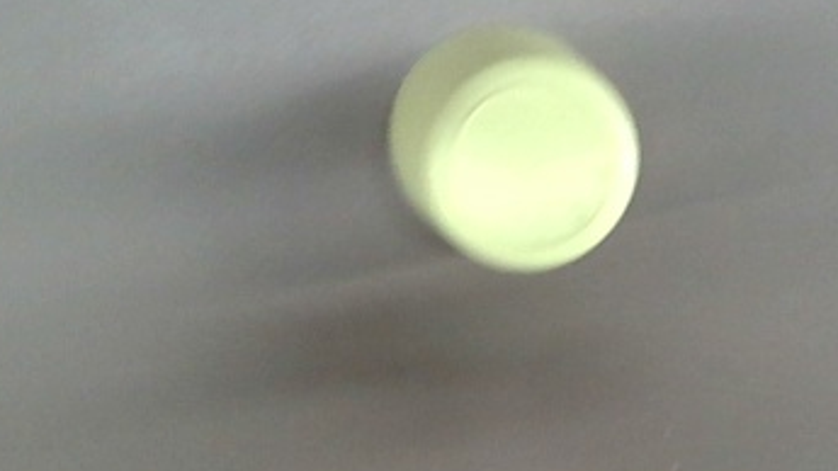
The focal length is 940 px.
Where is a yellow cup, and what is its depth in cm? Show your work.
Location: (513, 154)
Edges: (434, 227), (592, 69)
Size in the image = √((592 - 434)² + (227 - 69)²) = 223 px
True size ≈ 5.9 cm
Depth = focal length × true size / size in the image = 940 × 5.9 / 223 = 24.9 cm
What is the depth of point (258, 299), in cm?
33.4
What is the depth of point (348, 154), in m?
0.33
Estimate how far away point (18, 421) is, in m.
0.34
